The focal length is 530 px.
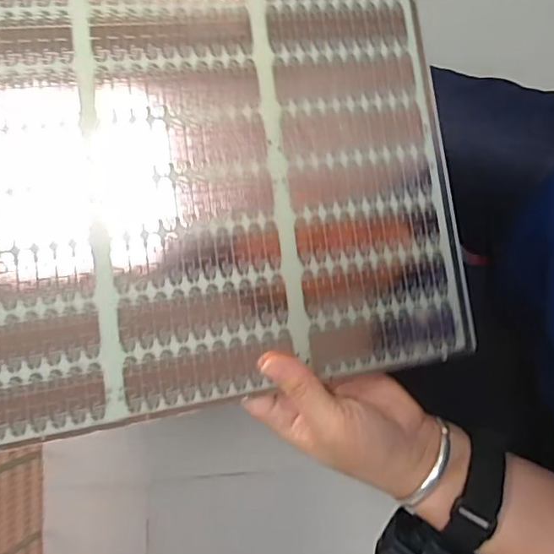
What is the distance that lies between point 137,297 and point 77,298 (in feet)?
0.109

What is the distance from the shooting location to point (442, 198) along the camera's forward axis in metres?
0.352

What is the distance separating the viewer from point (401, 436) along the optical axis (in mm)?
331

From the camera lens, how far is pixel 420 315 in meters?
0.353

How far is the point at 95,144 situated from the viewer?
31.9 cm

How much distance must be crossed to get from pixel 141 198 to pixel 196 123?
58 millimetres

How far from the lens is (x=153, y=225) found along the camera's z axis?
32.7 cm

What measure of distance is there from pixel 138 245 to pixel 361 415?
0.548 ft

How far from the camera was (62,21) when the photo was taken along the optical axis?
1.034 ft

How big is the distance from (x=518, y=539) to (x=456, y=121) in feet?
1.035

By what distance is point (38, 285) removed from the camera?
0.321 m

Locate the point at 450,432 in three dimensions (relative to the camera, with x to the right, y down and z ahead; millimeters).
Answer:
(113, 95, 348)

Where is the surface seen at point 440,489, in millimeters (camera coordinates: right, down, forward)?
(102, 123, 336)

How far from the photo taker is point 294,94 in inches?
13.14

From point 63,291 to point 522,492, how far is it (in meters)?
0.303

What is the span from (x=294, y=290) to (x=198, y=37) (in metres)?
0.177

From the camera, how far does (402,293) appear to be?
0.351m

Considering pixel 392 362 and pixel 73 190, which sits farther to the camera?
pixel 392 362

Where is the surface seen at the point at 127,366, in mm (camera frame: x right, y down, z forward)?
(-84, 46, 327)
